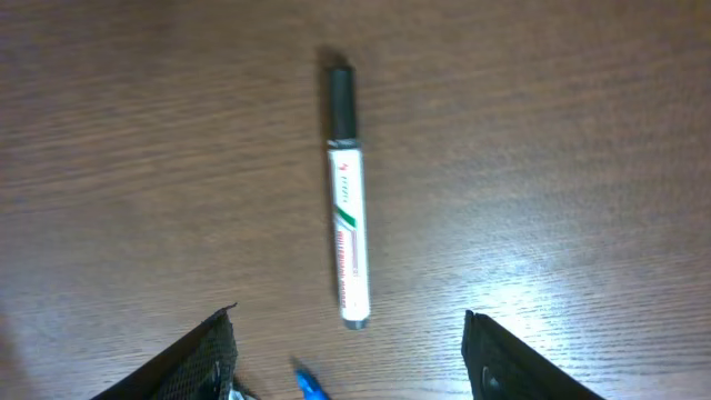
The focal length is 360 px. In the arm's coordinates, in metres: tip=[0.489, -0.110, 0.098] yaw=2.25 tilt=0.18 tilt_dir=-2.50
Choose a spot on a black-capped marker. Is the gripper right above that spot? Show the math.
Black-capped marker: pixel (347, 200)
Going straight down, the gripper lands at: (351, 224)
Offset right in the picture ~ -0.003 m
Offset up in the picture ~ 0.013 m
Picture right, in the arm's axes = (cos(yaw), sin(yaw)) = (cos(2.25), sin(2.25)) = (-0.628, 0.778)
Picture up, in the arm's axes = (-sin(yaw), cos(yaw)) = (-0.778, -0.628)
Move = offset right * picture right + offset up * picture up = -0.003 * (-0.628, 0.778) + 0.013 * (-0.778, -0.628) = (-0.008, -0.010) m
Target = tip + move = (0.489, -0.110) + (-0.008, -0.010) = (0.481, -0.120) m
Distance to move = sqrt((-0.008)**2 + (-0.010)**2) = 0.013 m
Lined up (within 0.02 m)? 0.013 < 0.02, so yes
